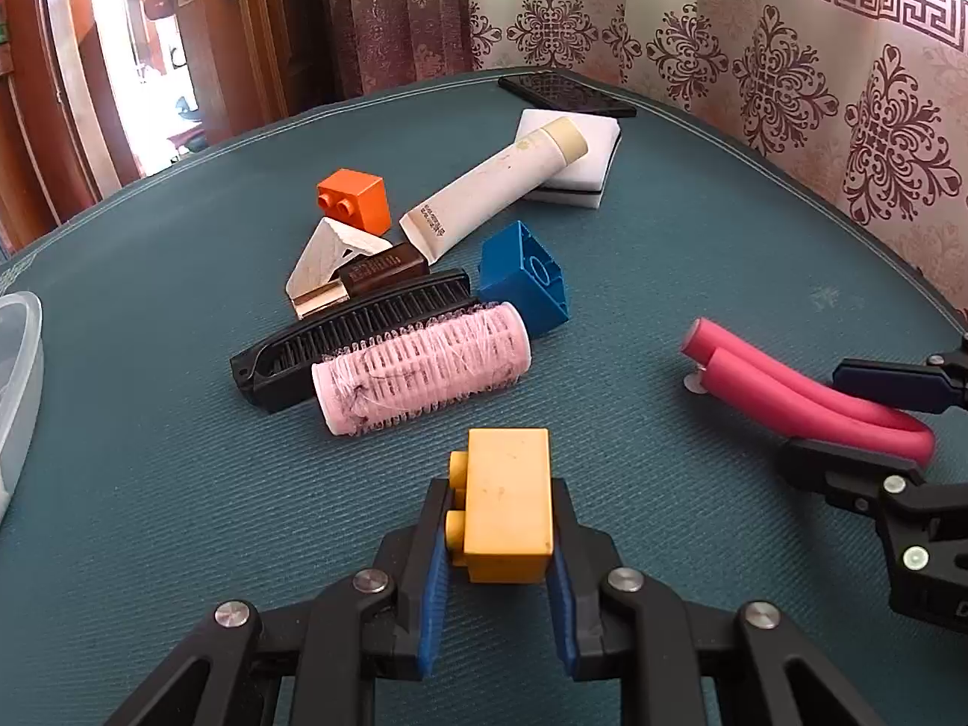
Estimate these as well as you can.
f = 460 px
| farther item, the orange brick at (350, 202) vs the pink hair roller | The orange brick |
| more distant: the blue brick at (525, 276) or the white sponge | The white sponge |
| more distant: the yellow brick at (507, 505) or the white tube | The white tube |
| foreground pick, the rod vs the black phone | The rod |
